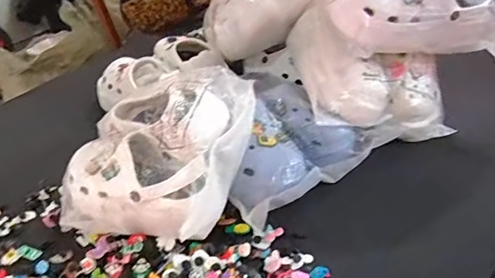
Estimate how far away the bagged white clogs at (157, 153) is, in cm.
64.5
